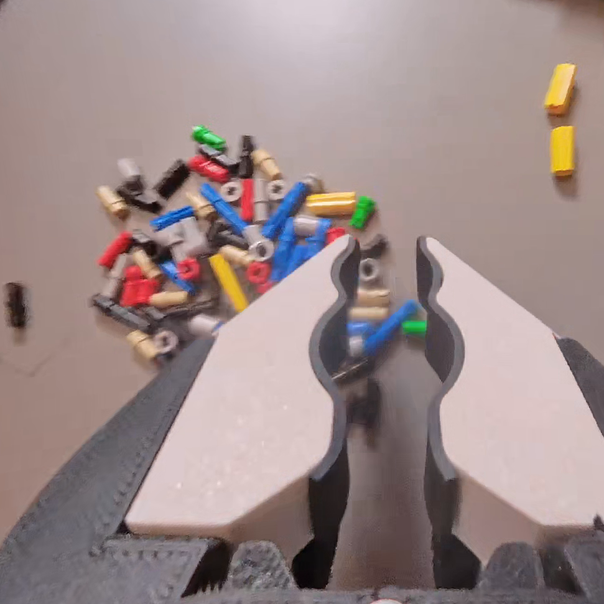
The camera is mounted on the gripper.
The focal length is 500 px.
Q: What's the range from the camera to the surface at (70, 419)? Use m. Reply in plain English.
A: The camera is separated from the surface at (70, 419) by 0.197 metres.
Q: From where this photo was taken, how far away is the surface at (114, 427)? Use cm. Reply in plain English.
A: Along the camera's viewing axis, the surface at (114, 427) is 8.4 centimetres out.
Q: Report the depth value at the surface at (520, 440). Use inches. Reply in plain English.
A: From the viewpoint of this photo, the surface at (520, 440) is 2.8 inches away.
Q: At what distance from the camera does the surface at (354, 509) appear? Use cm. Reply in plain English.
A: The surface at (354, 509) has a depth from the camera of 16.8 centimetres.
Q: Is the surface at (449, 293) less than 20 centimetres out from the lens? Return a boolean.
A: True
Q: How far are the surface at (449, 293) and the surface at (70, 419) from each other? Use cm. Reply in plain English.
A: As the crow flies, the surface at (449, 293) to the surface at (70, 419) is 15.1 centimetres.
